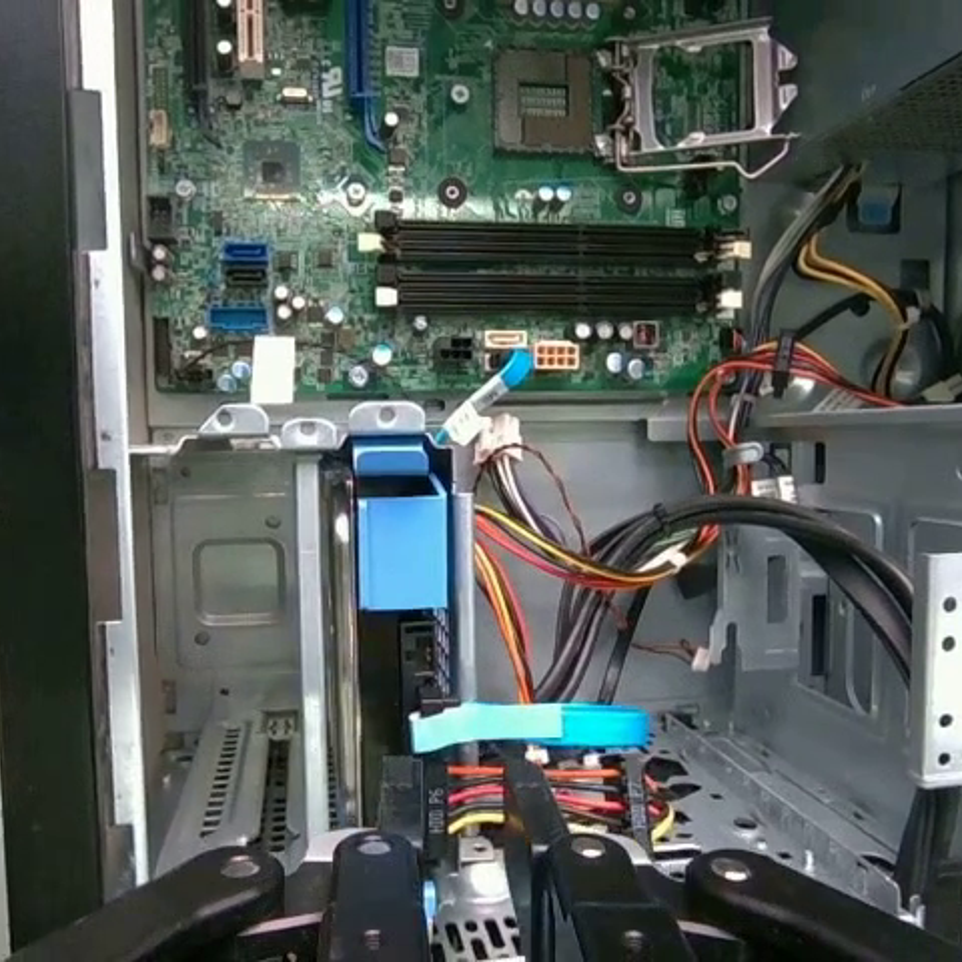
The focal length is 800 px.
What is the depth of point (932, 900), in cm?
20.0
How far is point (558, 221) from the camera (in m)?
0.329
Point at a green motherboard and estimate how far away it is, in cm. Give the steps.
Pixel: (335, 139)
Opposite edges: (147, 198), (738, 198)
Size in pixels = 738 - 147 = 591 px
Physical size ≈ 24.5 cm
Distance from the camera = focal length × physical size / size in pixels = 800 × 24.5 / 591 = 33.2 cm
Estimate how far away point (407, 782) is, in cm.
14.2
